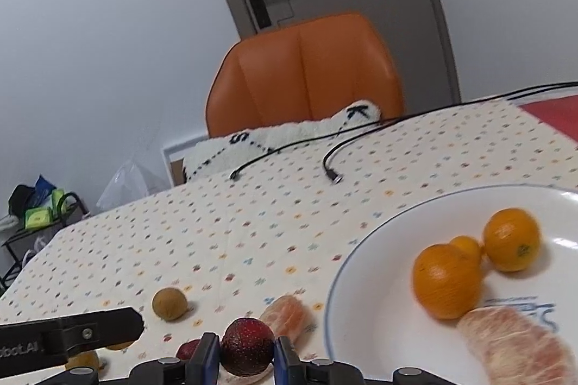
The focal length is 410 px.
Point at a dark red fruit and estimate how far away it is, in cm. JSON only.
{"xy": [246, 353], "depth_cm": 13.3}
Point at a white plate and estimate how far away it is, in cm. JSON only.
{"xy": [368, 322], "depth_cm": 20.8}
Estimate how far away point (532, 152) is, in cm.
33.3
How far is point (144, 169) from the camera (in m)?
1.67
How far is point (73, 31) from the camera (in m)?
1.50
